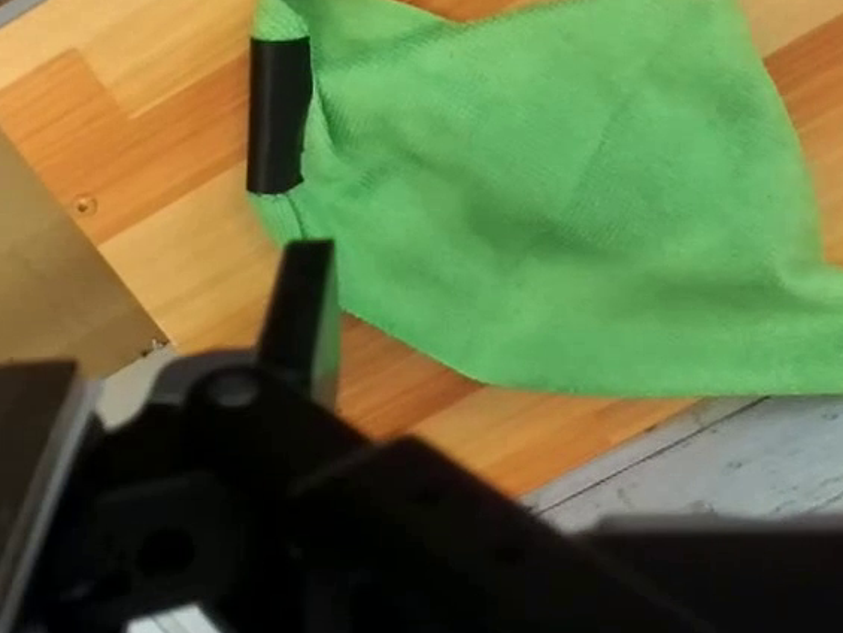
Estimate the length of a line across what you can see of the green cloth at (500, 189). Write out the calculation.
True size ≈ 17.2 cm
Endpoints: (248, 193), (812, 185)
Size in pixels = √((812 − 248)² + (193 − 185)²) = 564 px
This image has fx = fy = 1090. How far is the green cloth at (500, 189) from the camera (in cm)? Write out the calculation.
Depth = focal length × true size / size in pixels = 1090 × 17.2 / 564 = 33.2 cm
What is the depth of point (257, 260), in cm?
38.0
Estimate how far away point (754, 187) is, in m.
0.311
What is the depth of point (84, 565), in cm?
10.7
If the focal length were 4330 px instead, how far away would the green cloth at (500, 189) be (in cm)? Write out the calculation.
Depth = focal length × true size / size in pixels = 4330 × 17.2 / 564 = 132.0 cm
